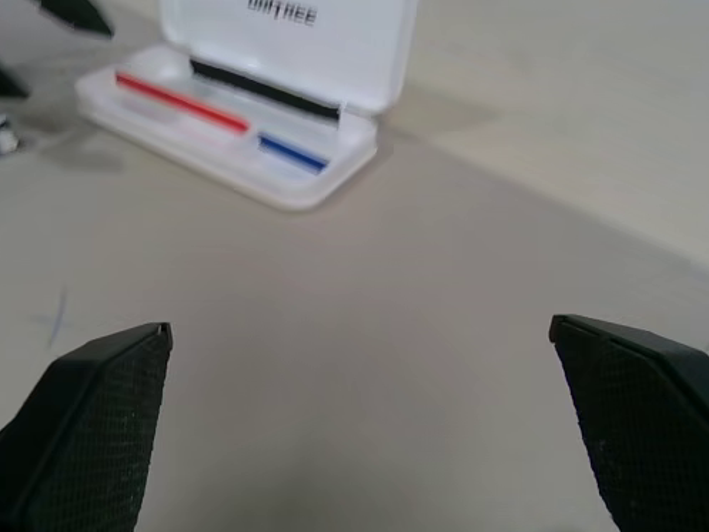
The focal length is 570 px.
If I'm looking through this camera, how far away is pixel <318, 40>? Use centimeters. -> 35.0cm from the camera.
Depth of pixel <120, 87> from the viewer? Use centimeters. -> The depth is 38.3cm.
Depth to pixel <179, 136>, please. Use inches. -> 13.4in, roughly.
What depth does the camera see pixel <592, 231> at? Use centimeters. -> Close to 29.7cm.
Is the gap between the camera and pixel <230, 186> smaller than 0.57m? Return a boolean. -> true
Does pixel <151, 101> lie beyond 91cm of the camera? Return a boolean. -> false
